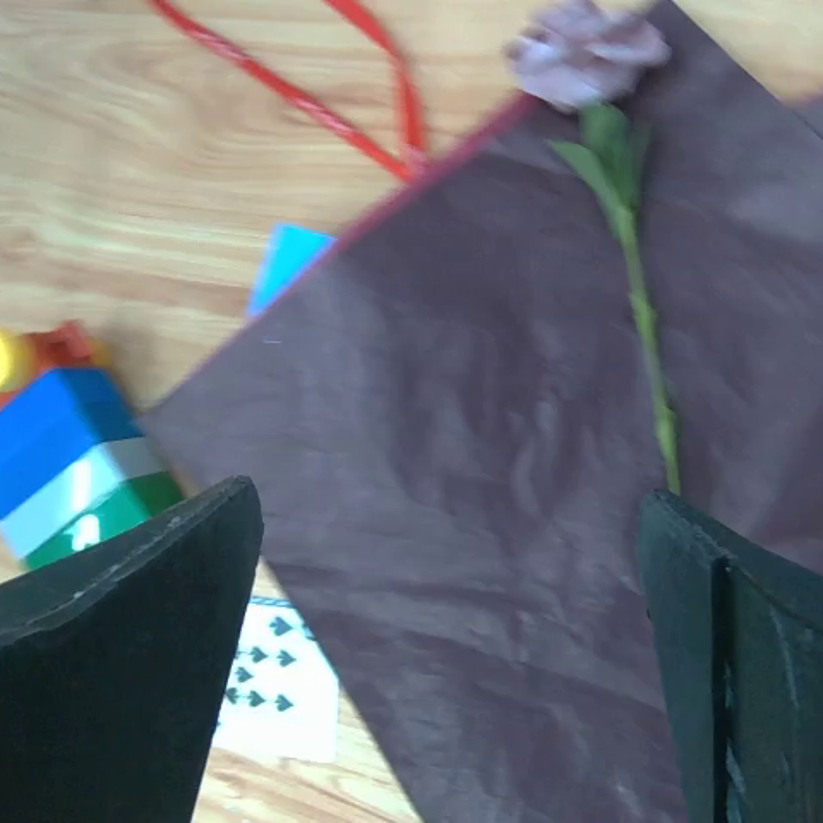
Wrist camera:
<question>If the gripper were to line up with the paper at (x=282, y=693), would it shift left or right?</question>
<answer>left</answer>
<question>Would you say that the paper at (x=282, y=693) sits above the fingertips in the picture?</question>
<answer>no</answer>
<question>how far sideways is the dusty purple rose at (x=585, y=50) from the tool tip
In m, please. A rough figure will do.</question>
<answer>right: 0.05 meters</answer>
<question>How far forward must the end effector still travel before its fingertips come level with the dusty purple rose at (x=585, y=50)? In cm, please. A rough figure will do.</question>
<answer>19 centimeters</answer>
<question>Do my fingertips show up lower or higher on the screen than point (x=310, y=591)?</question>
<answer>higher</answer>
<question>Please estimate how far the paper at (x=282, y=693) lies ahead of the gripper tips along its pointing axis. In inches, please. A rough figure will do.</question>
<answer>1 inch</answer>
